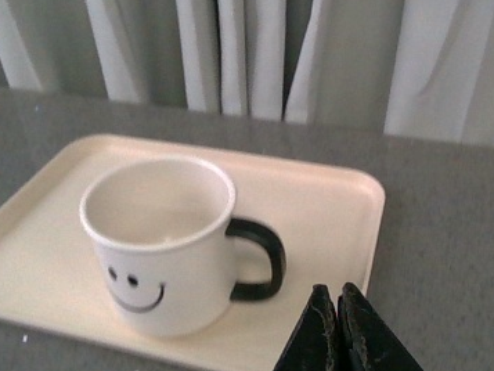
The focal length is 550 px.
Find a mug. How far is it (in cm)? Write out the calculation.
Location: (159, 224)
Endpoints: (151, 159), (215, 318)
Size in the image = sqrt((215 - 151)^2 + (318 - 159)^2) = 171 px
Actual size: about 11.5 cm
Depth = focal length * actual size / size in the image = 550 * 11.5 / 171 = 37.0 cm
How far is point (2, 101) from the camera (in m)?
0.655
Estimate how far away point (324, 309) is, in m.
0.089
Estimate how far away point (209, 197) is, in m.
0.366
